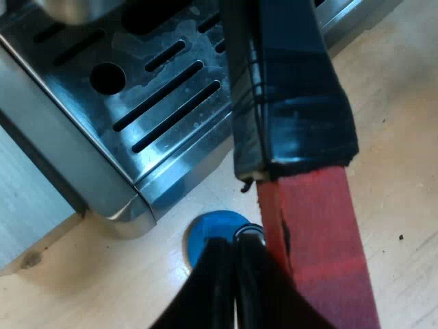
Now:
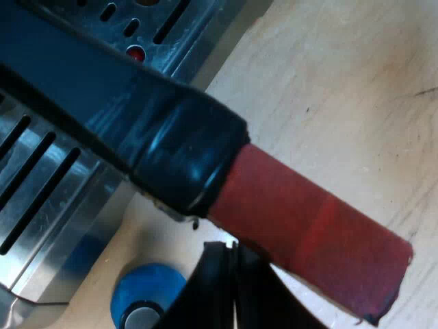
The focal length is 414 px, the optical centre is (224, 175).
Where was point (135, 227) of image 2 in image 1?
hidden
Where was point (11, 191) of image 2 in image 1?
[153, 100]
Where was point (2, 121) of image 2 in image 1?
[161, 38]
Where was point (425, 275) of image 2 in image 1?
out of view
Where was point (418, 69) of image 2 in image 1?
out of view
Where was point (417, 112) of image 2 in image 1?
out of view
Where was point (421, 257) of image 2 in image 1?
out of view
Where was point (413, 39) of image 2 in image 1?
out of view
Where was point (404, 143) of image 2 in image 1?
out of view
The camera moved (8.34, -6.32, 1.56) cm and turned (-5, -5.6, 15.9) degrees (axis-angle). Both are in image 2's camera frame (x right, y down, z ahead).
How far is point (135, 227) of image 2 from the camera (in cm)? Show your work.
In image 1: hidden, so can't triangulate
Depth: about 28.3 cm
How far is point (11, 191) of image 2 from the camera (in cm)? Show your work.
In image 1: (153, 100)
Lens distortion: small
Corrected for the turn = (153, 100) rotated by (5, 5.6, -15.9) degrees = (170, 81)
Shift in x = 170 - 11 = 159 px
Pixels from centre = 170 - 224 = -54 px
Depth = (focal length * move right - pixels from centre * move ahead) / shift = (414 * 8.34 - (-54) * 1.56) / 159 = (3452.76 - (-84.24)) / 159 = 3537 / 159 = 22.2 cm
